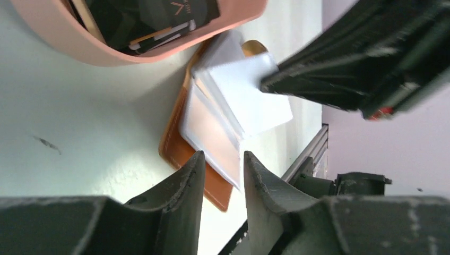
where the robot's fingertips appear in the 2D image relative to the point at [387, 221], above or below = above
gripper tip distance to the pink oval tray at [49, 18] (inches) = 4.3
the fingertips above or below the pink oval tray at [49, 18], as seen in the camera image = below
